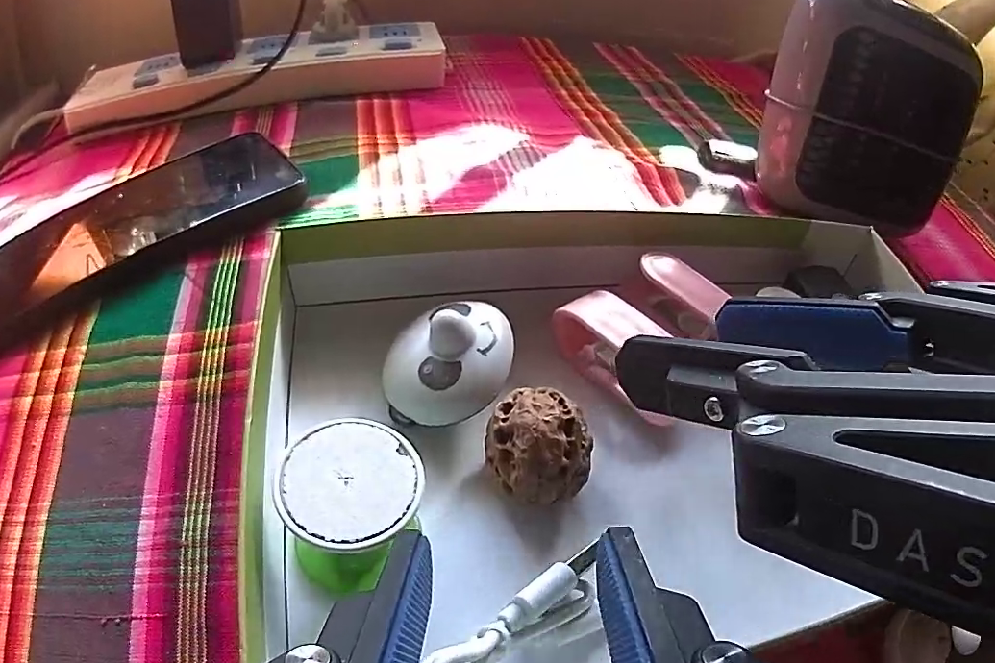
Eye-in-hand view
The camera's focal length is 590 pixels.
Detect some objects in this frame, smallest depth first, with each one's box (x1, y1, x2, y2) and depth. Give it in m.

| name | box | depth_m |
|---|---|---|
| green round container | [272, 418, 425, 595] | 0.124 |
| brown walnut | [485, 387, 593, 504] | 0.146 |
| white egg-shaped toy | [383, 301, 514, 427] | 0.166 |
| white power strip | [62, 22, 446, 133] | 0.311 |

